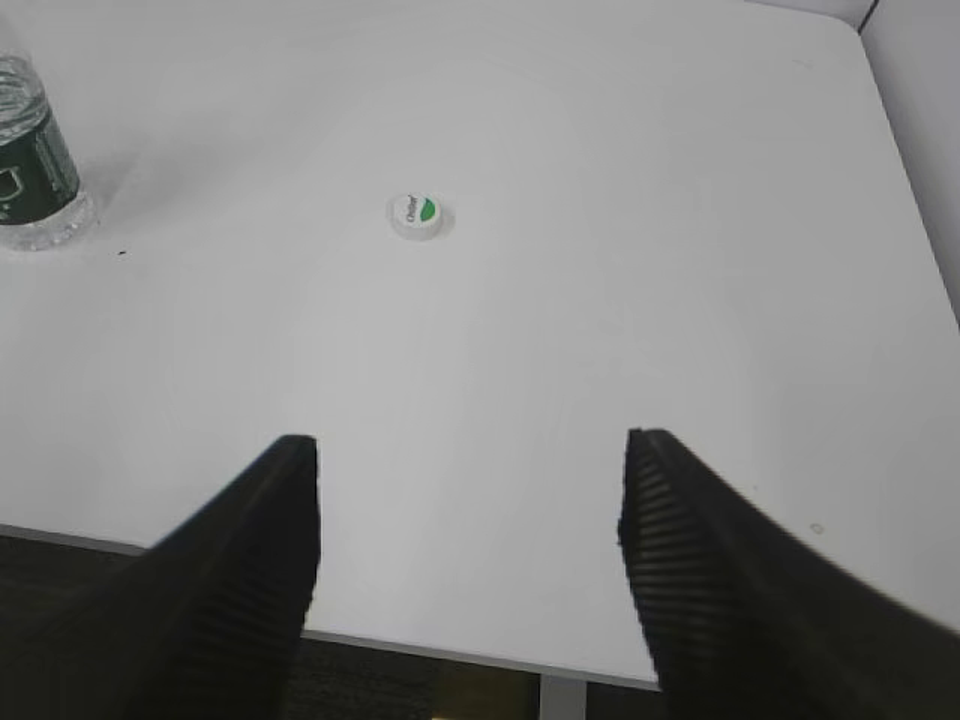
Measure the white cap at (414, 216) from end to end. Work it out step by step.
Real size ≈ 3.1 cm
Endpoints: (390, 216), (441, 216)
Apparent size = 441 - 390 = 51 px
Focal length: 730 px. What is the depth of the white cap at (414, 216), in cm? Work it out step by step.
Distance = focal length · real size / apparent size = 730 · 3.1 / 51 = 44.4 cm
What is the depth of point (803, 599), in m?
0.07
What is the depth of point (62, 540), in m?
0.33
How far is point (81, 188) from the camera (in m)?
0.42
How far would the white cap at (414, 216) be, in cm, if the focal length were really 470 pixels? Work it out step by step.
Distance = focal length · real size / apparent size = 470 · 3.1 / 51 = 28.6 cm
